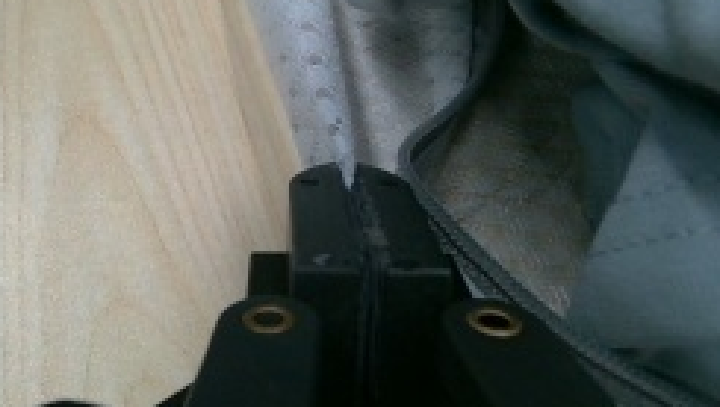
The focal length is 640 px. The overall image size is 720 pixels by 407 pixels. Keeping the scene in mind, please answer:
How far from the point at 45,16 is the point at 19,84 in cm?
1.7

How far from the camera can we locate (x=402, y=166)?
9.9 cm

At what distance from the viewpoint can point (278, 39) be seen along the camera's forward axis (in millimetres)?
105

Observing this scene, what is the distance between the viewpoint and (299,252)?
0.248ft

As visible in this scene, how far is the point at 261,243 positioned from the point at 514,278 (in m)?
0.042

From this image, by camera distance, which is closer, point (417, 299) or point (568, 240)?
point (417, 299)

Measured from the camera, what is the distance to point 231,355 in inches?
2.43

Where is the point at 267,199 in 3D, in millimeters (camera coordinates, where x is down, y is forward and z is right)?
(-1, 112, -17)

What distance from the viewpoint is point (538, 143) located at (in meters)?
0.112

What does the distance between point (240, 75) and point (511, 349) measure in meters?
0.079

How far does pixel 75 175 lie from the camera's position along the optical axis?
11.2cm

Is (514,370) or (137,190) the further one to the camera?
(137,190)

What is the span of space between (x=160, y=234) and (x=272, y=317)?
49 millimetres

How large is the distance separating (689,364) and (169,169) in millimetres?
85

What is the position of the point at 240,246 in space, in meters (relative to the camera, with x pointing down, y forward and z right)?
(0.007, 0.112, -0.021)

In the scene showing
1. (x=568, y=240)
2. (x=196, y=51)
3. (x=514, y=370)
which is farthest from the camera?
(x=196, y=51)

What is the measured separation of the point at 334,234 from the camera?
0.260 ft

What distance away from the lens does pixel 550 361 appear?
0.063 meters

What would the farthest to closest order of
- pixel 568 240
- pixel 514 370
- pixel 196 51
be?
pixel 196 51 > pixel 568 240 > pixel 514 370

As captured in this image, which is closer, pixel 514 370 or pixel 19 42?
pixel 514 370

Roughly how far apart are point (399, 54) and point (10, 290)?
7.8 cm

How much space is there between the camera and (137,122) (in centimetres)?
11.8

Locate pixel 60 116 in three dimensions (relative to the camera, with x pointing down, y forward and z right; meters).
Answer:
(-0.017, 0.116, -0.057)
